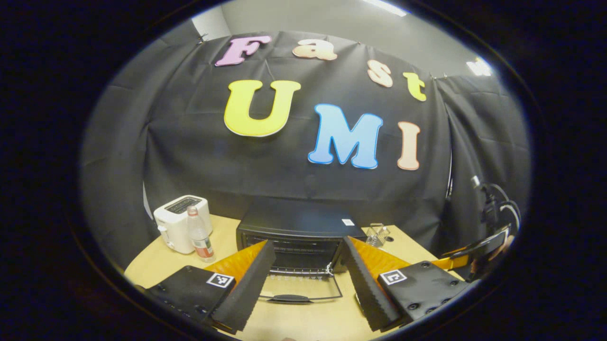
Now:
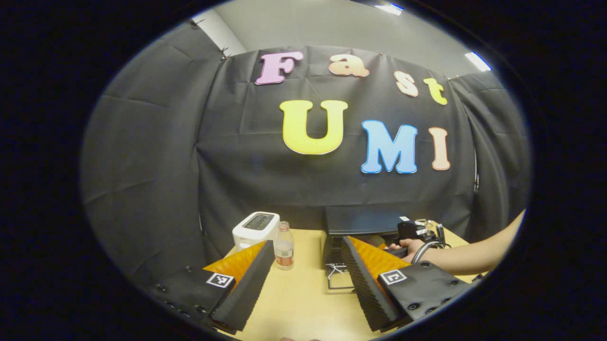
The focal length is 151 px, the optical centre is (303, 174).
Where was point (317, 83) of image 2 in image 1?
[274, 64]
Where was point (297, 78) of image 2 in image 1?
[256, 60]
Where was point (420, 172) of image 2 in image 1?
[381, 169]
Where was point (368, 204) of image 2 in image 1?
[311, 199]
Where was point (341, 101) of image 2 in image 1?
[295, 82]
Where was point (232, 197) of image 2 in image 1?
[172, 179]
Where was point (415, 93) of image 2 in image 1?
[389, 83]
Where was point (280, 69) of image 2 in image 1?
[243, 51]
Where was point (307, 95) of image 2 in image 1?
[260, 75]
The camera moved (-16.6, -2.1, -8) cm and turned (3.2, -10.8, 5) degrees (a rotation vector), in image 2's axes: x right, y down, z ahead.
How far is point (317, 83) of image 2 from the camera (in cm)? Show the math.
Match in image 1: (274, 64)
Lens distortion: too large to triangulate
Depth by eye ~ 72.0 cm
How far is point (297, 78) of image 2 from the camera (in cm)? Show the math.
Match in image 1: (256, 60)
Lens distortion: too large to triangulate
Depth by eye ~ 72.2 cm
